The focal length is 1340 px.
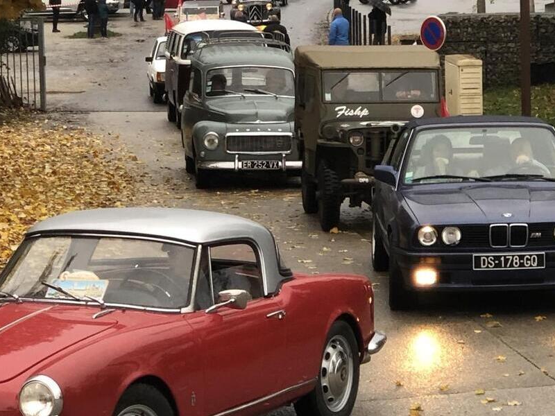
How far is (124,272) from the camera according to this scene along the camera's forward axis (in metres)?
6.77

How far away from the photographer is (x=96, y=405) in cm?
571

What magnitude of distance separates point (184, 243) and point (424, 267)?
4128mm

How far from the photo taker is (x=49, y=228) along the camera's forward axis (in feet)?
23.4

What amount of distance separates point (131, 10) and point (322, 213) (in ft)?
134

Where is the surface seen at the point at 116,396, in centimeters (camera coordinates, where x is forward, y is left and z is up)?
(581, 70, -82)

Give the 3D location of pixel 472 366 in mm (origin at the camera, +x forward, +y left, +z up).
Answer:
(9409, -1369, -1116)

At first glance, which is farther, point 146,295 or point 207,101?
point 207,101

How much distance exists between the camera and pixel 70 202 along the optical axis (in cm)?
1810

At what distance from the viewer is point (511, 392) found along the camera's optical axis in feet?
28.4

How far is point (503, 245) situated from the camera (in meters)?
10.6

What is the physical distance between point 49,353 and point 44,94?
2556cm

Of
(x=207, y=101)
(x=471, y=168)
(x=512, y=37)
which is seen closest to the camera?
(x=471, y=168)

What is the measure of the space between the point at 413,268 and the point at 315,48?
7.41 meters

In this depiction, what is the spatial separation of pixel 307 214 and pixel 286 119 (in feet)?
10.3

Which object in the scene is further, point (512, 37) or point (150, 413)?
point (512, 37)

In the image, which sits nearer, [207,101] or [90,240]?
[90,240]

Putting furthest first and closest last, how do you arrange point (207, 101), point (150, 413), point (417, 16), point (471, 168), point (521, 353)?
point (417, 16), point (207, 101), point (471, 168), point (521, 353), point (150, 413)

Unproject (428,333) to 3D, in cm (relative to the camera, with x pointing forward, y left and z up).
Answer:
(1049, -118, -98)

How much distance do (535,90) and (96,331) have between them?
24224mm

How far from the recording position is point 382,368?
30.9 feet

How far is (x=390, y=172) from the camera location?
38.6 feet

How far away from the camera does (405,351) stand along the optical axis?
32.3ft
